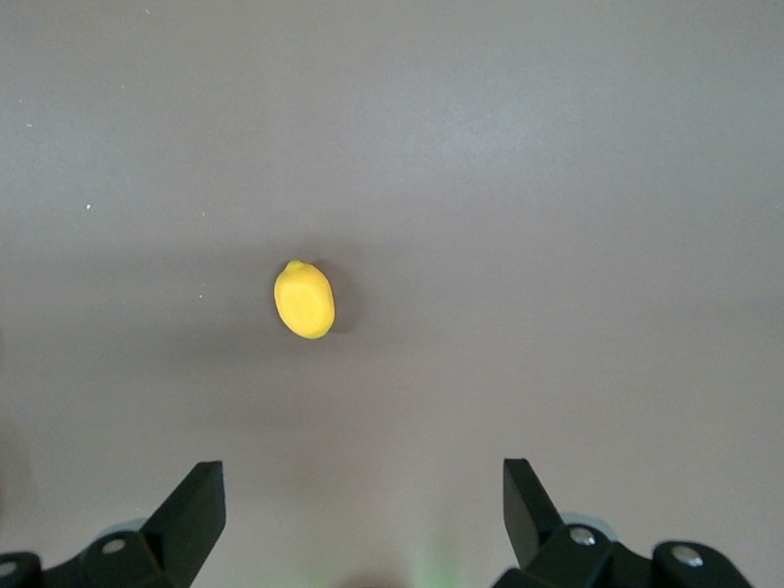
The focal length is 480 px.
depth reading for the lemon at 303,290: 20.3 inches
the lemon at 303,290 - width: 2.5 inches
